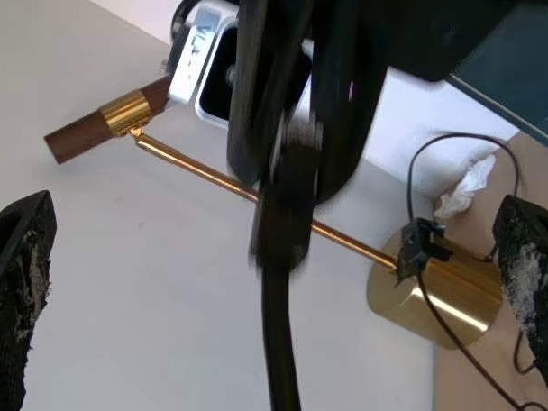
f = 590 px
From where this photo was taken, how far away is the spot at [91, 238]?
606 mm.
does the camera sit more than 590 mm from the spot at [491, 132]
Yes.
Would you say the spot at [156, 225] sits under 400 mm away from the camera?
No.
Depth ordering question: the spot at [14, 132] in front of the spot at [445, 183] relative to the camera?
Yes.
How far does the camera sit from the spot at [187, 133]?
762 mm.
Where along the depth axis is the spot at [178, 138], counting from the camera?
748 mm.
